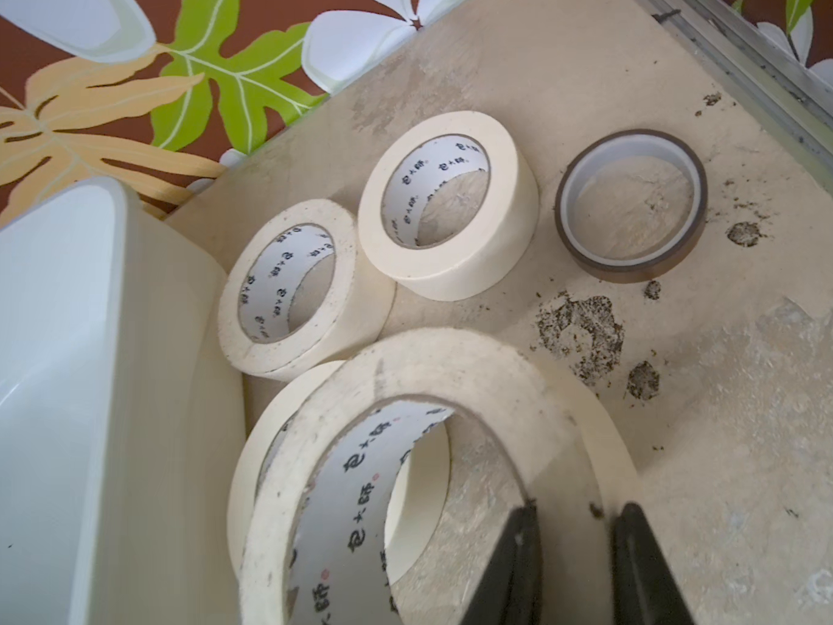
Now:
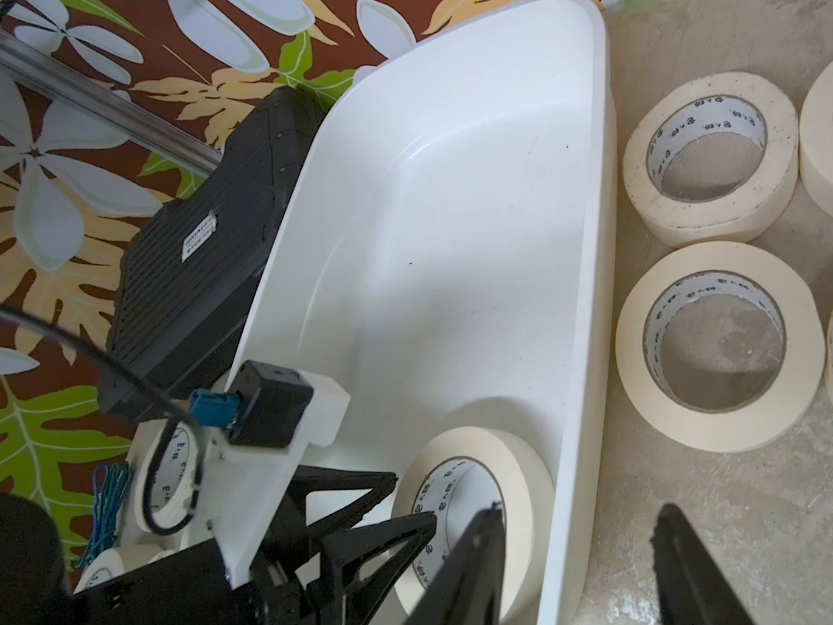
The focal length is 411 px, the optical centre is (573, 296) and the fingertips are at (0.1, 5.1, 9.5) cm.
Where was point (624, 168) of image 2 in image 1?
[218, 328]
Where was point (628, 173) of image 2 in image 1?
[222, 333]
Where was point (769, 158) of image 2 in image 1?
[339, 270]
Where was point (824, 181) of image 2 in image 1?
[388, 274]
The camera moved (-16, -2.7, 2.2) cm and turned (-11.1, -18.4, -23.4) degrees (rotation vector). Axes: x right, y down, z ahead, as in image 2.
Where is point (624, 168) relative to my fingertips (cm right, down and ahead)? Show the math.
In image 1: (218, 328)
Lens distortion: small
Without the rotation = (218, 328) rotated by (11.1, 18.4, 23.4) degrees = (422, 153)
Shift in x = 422 - 624 = -202 px
Pixels from centre = 422 - 573 = -151 px
Depth = (focal length × move right - pixels from centre × move ahead) / shift = (411 × (-16) - (-151) × 2.2) / (-202) = (-6576 - (-332.2)) / (-202) = -6243.8 / (-202) = 30.9 cm
Right of the camera ≈ 3.8 cm
Down from the camera ≈ -8.9 cm
Offset = (right, down, depth) - fingertips = (3.8, -8.9, 30.9) - (0.1, 5.1, 9.5) = (3.7, -14.0, 21.4) cm
Would closing now pinch that exact spot? no
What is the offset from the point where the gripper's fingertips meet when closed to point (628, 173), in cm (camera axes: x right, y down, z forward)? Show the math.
In image 1: (222, 333)
Lens distortion: small
Without the rotation = (222, 333) rotated by (11.1, 18.4, 23.4) degrees = (423, 158)
Shift in x = 423 - 628 = -205 px
Pixels from centre = 423 - 573 = -150 px
Depth = (focal length × move right - pixels from centre × move ahead) / shift = (411 × (-16) - (-150) × 2.2) / (-205) = (-6576 - (-330)) / (-205) = -6246 / (-205) = 30.5 cm
Right of the camera ≈ 4.1 cm
Down from the camera ≈ -8.4 cm
Offset = (right, down, depth) - fingertips = (4.1, -8.4, 30.5) - (0.1, 5.1, 9.5) = (4.0, -13.5, 21.0) cm
Would closing now pinch that exact spot? no
